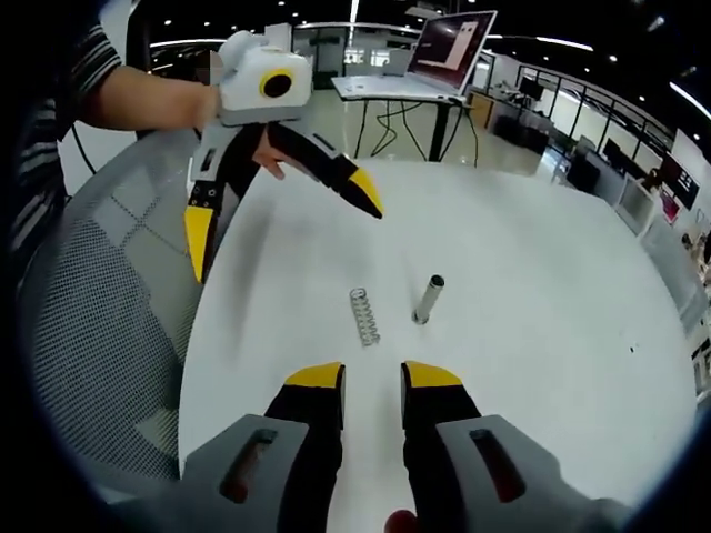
From where the picture was taken, the spot at pixel (509, 110) is about 325.8cm away.
The spring near (364, 317) lies at roughly 20.7cm from the camera.
The distance between the lens and the spot at pixel (197, 353) is 16.6cm.
From where the picture was taken, the spot at pixel (356, 414) is about 15.0cm away.
Weighing the spot at pixel (531, 287) against the spot at pixel (210, 359) for camera distance, the nearer is the spot at pixel (210, 359).
The spot at pixel (321, 151) lies at roughly 19.1cm from the camera.
